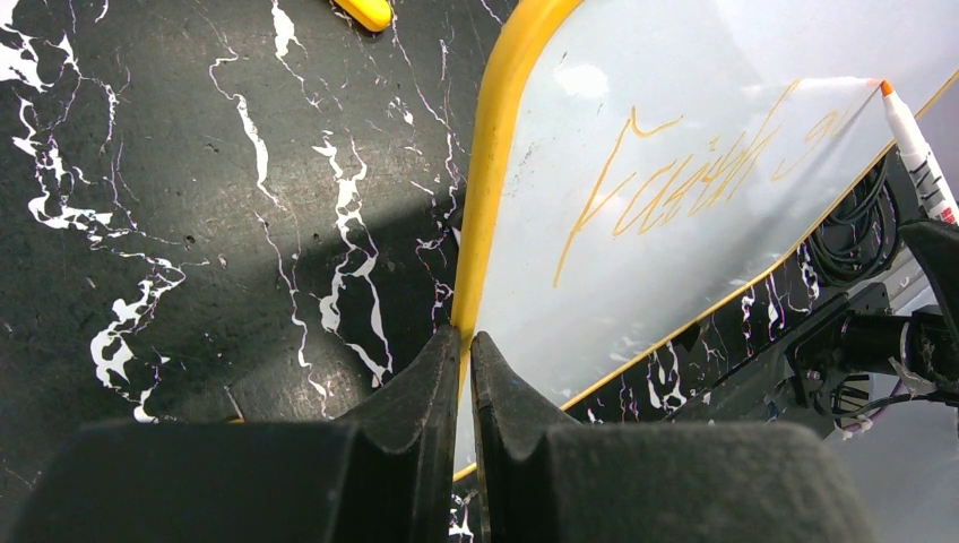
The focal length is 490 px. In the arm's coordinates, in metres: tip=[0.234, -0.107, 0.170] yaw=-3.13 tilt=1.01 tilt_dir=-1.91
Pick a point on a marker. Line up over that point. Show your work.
Marker: pixel (936, 200)
Where the gripper would land: (339, 316)
Offset right in the image ≈ 0.225 m
Offset up in the image ≈ 0.056 m
Image right, in the arm's axes = (cos(yaw), sin(yaw)) = (cos(-3.13), sin(-3.13)) = (-1.000, -0.012)
Image up, in the arm's axes = (-sin(yaw), cos(yaw)) = (0.012, -1.000)
Move = offset right · image right + offset up · image up = 0.225 · (-1.000, -0.012) + 0.056 · (0.012, -1.000) = (-0.224, -0.059) m
Target = tip + move = (0.234, -0.107) + (-0.224, -0.059) = (0.010, -0.166) m
Distance to move = √((-0.224)² + (-0.059)²) = 0.232 m
Lined up before the move (within 0.02 m)? 0.232 ≥ 0.02, so no
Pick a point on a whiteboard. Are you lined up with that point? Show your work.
Whiteboard: pixel (697, 123)
Where the gripper would land: (339, 316)
Offset right in the image ≈ 0.044 m
Offset up in the image ≈ 0.057 m
Image right, in the arm's axes = (cos(yaw), sin(yaw)) = (cos(-3.13), sin(-3.13)) = (-1.000, -0.012)
Image up, in the arm's axes = (-sin(yaw), cos(yaw)) = (0.012, -1.000)
Move = offset right · image right + offset up · image up = 0.044 · (-1.000, -0.012) + 0.057 · (0.012, -1.000) = (-0.043, -0.058) m
Target = tip + move = (0.234, -0.107) + (-0.043, -0.058) = (0.191, -0.165) m
Distance to move = √((-0.043)² + (-0.058)²) = 0.072 m
Lined up (within 0.02 m)? 0.072 ≥ 0.02, so no
